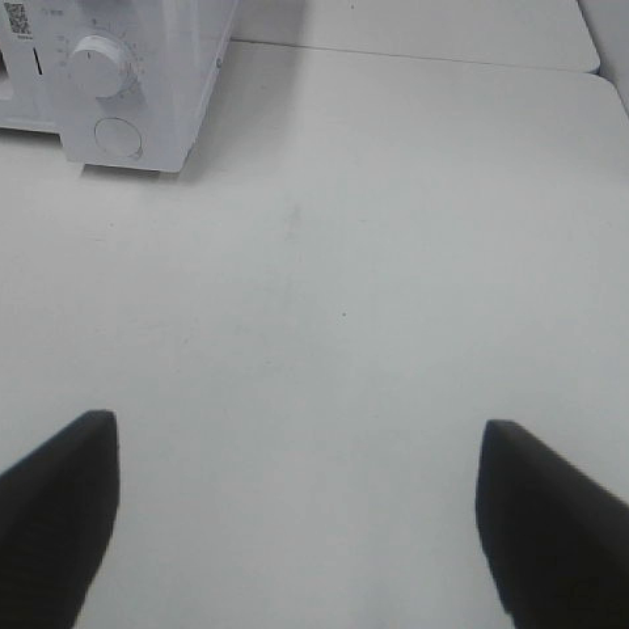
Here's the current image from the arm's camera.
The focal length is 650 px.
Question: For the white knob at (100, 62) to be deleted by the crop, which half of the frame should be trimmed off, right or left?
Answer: left

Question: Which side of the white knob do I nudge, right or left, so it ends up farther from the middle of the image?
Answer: right

